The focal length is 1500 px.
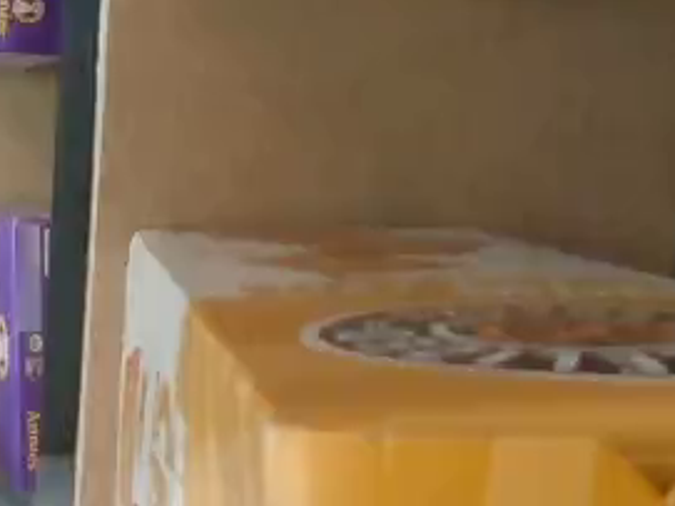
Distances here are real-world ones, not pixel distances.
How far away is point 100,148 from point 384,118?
0.211 ft

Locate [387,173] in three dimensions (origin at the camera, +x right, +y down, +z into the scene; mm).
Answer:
(11, -18, 338)

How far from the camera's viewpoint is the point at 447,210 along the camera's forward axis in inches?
13.53

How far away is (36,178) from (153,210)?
678 mm

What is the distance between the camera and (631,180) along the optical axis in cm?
35.7

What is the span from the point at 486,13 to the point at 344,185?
51 mm

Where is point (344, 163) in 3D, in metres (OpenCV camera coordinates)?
(0.002, -0.020, 0.335)

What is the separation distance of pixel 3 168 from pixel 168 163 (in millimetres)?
678

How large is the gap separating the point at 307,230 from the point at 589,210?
0.068 m

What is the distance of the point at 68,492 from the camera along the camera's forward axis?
349 millimetres

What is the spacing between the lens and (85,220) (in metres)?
0.347

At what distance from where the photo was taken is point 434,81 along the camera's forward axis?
33.9cm

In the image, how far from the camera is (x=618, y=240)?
35.8cm

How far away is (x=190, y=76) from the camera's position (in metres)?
0.322

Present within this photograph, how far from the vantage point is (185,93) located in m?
0.322

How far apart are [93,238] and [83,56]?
2.05 inches

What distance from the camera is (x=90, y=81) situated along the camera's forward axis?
0.344m

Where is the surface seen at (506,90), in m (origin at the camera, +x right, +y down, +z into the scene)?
(0.038, -0.037, 0.345)
